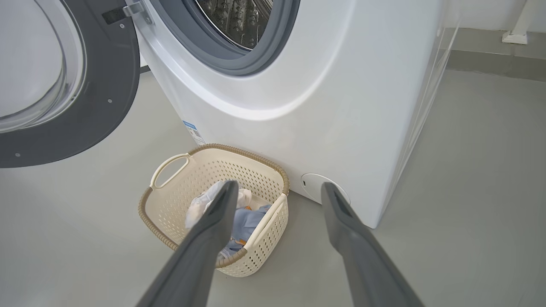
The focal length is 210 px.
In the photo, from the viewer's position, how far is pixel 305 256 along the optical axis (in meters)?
0.393

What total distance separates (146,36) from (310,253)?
0.529 metres

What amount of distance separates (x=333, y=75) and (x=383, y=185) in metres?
0.170

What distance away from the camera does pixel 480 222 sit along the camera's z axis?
1.216ft

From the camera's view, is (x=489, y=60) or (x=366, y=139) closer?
(x=366, y=139)

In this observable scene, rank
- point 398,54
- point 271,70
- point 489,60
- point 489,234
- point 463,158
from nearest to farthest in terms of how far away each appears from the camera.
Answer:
1. point 398,54
2. point 271,70
3. point 489,234
4. point 463,158
5. point 489,60

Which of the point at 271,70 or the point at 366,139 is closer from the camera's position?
the point at 366,139

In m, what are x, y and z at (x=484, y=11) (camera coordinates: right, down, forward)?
(0.726, -0.488, 0.680)

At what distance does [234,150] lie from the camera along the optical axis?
462 millimetres

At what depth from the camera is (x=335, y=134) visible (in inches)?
11.18

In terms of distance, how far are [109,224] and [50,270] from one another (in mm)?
153

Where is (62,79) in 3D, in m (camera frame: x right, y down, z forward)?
(-0.372, -0.131, 0.356)

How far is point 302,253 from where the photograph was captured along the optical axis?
1.307ft

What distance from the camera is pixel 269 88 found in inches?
12.86

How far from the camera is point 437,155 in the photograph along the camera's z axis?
1.621 ft

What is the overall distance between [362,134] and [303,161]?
0.135 m

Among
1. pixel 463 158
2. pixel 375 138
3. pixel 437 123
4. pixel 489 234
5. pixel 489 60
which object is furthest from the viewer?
pixel 489 60

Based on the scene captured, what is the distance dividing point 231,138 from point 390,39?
37.3cm

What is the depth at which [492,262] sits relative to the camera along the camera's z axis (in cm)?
32.4

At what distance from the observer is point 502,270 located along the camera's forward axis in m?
0.313

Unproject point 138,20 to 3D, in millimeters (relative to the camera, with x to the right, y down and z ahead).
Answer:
(-255, -251, 389)

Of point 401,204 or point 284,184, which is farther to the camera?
point 401,204

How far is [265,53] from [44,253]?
73.0 centimetres
